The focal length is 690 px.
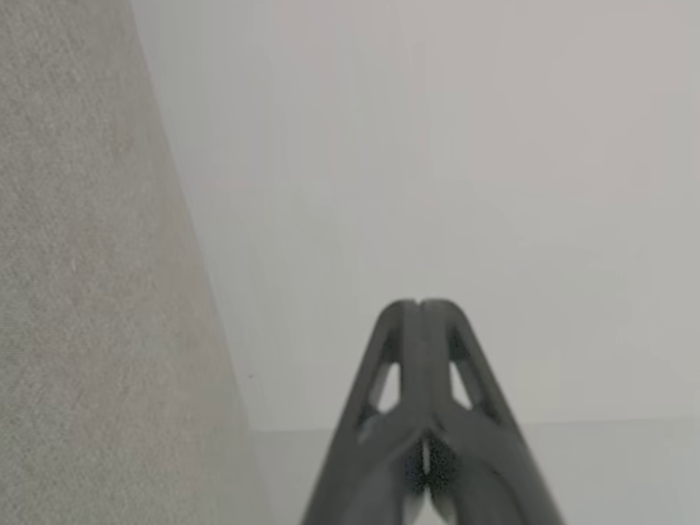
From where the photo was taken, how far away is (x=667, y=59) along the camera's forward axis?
51.0 cm

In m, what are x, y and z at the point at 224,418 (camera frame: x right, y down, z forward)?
(-0.090, 0.112, 0.519)

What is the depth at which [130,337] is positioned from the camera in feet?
1.142

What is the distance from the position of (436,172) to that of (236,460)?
0.295m

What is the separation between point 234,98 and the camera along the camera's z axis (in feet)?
2.012

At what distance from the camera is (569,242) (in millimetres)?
640

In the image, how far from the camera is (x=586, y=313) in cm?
68.7

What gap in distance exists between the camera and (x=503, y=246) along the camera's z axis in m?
0.661

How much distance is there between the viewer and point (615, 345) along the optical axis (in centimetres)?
70.6

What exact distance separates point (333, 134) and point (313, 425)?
0.422 m

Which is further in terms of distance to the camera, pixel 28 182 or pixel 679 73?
pixel 679 73

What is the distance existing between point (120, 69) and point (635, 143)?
16.47 inches

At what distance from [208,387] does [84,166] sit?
0.716ft

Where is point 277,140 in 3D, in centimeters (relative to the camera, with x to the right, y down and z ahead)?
(-6.6, -11.3, 63.4)

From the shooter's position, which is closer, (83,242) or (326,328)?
(83,242)

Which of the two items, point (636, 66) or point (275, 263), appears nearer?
point (636, 66)

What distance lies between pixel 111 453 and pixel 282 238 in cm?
40.5

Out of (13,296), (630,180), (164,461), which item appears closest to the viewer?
(13,296)

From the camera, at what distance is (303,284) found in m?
0.744

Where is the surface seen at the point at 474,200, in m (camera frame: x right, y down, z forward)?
(0.116, -0.059, 0.631)

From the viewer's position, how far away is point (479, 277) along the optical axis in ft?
2.268

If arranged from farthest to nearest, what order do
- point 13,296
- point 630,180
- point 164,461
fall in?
point 630,180
point 164,461
point 13,296

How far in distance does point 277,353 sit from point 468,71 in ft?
1.369
